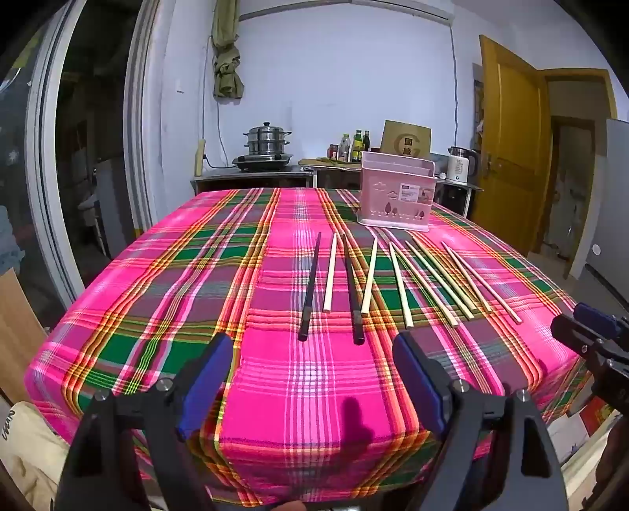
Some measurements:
Range to the spot at pixel column 192, row 317? Round it.
21cm
Which one's nearer, the spot at pixel column 199, row 265 or the spot at pixel column 484, row 220?
the spot at pixel column 199, row 265
distance from camera to the spot at pixel column 482, row 342? Round it.
18cm
Which is closer: the spot at pixel column 472, row 143, the spot at pixel column 376, row 328?
the spot at pixel column 376, row 328
Let me know the depth of the spot at pixel column 512, row 212. Round it.
135cm
Please compute the straight-line distance between the spot at pixel column 512, row 212 and the spot at pixel column 482, row 342. Round it.
189cm
